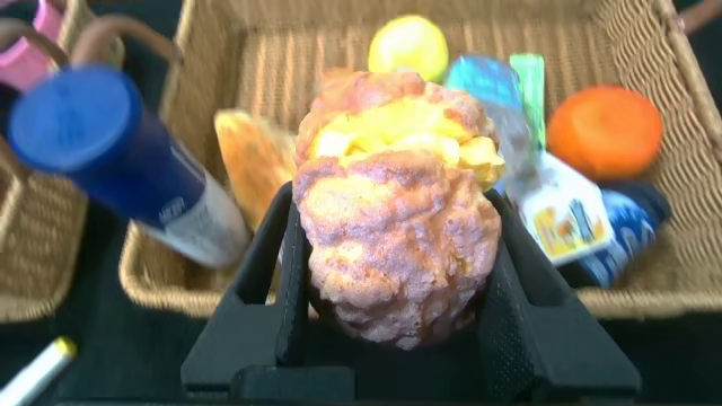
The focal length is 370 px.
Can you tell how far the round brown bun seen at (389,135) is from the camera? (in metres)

around 0.094 metres

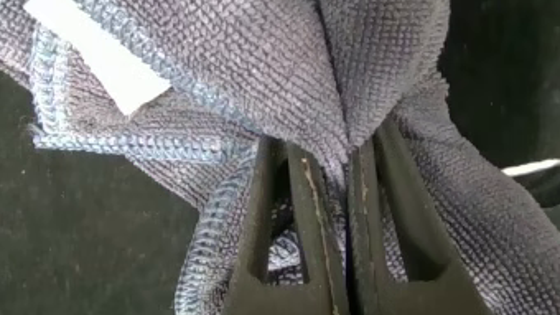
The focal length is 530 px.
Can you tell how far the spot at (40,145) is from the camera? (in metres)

around 0.128 metres

